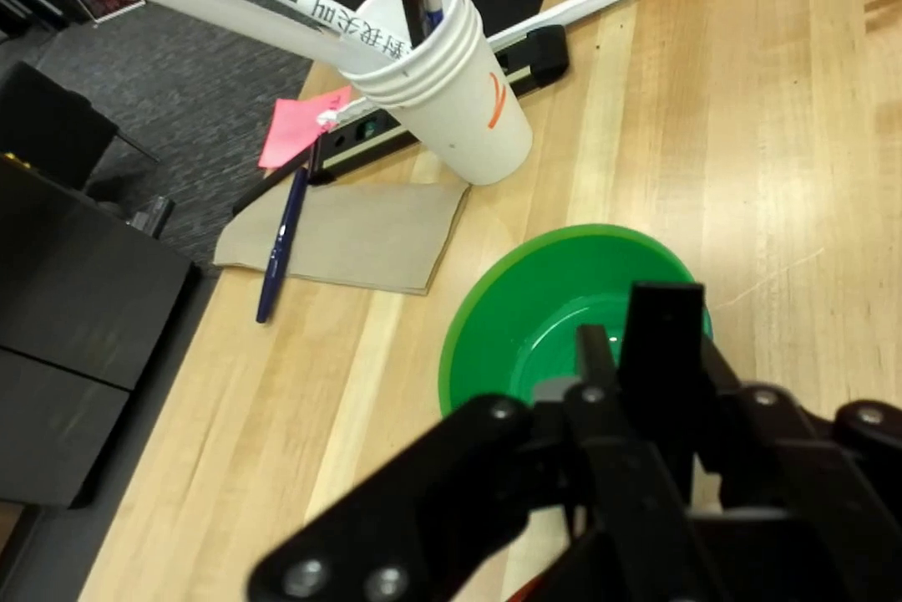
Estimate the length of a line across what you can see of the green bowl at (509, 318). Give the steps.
True span ≈ 11.9 cm
Opposite edges: (439, 392), (656, 240)
Apparent span = sqrt((656 - 439)^2 + (392 - 240)^2) = 265 px
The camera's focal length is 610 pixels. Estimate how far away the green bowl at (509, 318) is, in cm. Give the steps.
Distance = focal length * true span / apparent span = 610 * 11.9 / 265 = 27.4 cm
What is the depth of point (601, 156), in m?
0.38
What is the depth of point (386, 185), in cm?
45.6
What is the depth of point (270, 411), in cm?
40.9
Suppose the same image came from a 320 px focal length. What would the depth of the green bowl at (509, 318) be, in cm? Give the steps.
Distance = focal length * true span / apparent span = 320 * 11.9 / 265 = 14.4 cm
